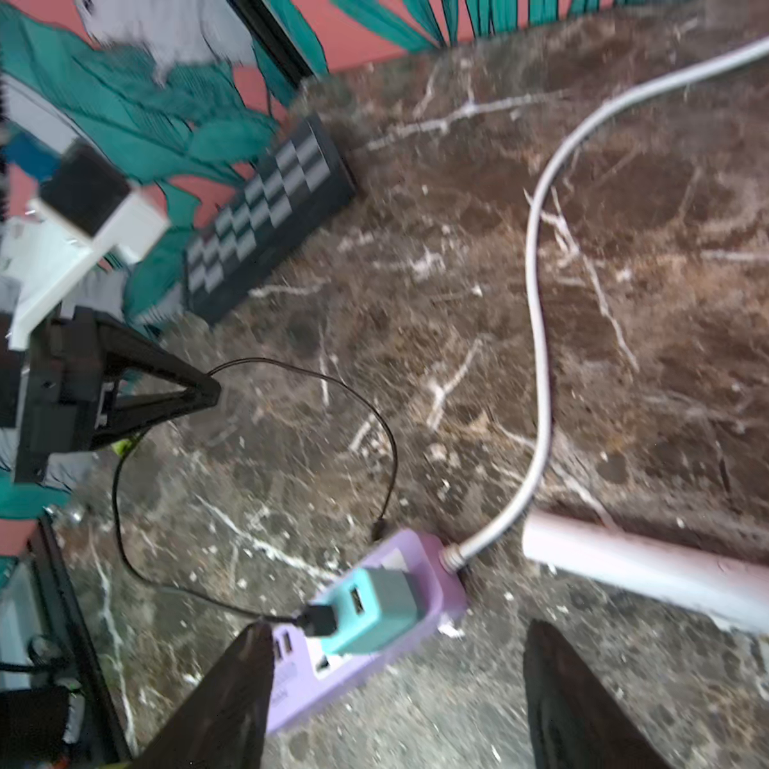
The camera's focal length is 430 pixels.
Along the camera's viewing axis, the purple power strip at x=411, y=562 is 250 millimeters out.
The side of the gripper that the toothbrush at x=717, y=586 is on is the right.
The remaining forward travel before the fingers are even with the toothbrush at x=717, y=586 is 67 millimeters.
The arm's lateral step to align the jaws with the purple power strip at x=411, y=562 is 9 millimeters to the right.
